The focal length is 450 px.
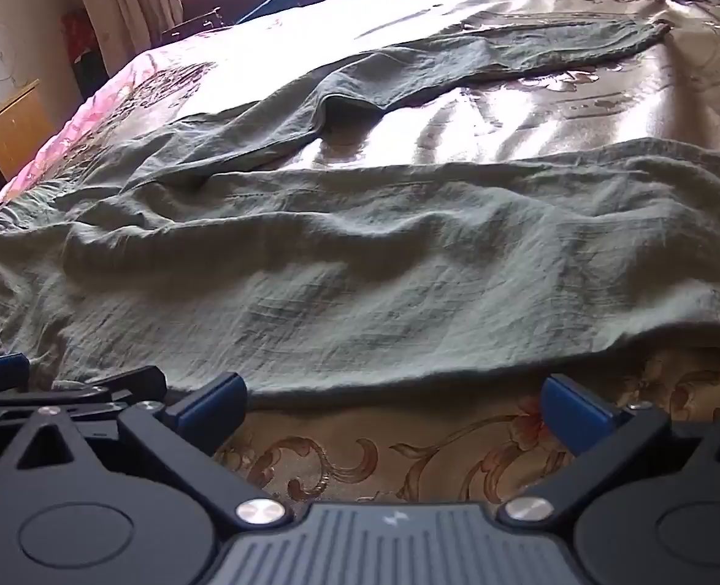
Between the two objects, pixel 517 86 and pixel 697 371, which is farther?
pixel 517 86

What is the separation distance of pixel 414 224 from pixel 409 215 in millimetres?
16

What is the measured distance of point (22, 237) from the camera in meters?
0.32

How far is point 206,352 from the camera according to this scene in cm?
23.3

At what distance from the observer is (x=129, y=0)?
1696 mm

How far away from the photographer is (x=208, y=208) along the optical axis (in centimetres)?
33.0

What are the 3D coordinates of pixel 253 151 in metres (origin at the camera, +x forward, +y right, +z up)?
(0.358, -0.089, 0.115)

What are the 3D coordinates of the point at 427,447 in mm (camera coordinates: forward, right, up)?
(171, 26, -61)

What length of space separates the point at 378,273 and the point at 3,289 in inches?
11.82

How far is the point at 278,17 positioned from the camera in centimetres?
104.3

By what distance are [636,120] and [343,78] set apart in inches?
10.69

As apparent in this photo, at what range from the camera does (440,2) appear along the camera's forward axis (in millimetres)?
683

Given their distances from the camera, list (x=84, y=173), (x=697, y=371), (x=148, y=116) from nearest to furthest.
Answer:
(x=697, y=371) → (x=84, y=173) → (x=148, y=116)

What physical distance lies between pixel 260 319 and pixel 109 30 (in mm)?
2361

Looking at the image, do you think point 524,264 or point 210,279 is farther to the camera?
point 210,279

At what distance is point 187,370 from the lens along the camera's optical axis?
228mm

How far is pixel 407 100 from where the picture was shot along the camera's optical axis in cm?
38.2

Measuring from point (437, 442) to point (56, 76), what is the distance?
2.56 m

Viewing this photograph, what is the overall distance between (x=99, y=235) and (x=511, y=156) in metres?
0.32

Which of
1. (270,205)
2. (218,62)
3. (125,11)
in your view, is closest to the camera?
(270,205)

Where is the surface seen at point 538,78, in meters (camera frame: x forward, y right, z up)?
(0.356, 0.160, 0.192)

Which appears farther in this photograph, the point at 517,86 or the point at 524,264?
the point at 517,86

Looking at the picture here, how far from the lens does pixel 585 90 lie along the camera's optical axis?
0.32 meters
